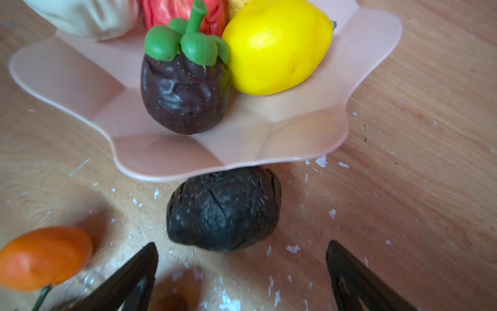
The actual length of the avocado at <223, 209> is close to 2.9 inches.
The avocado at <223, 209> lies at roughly 3.9 inches from the camera.
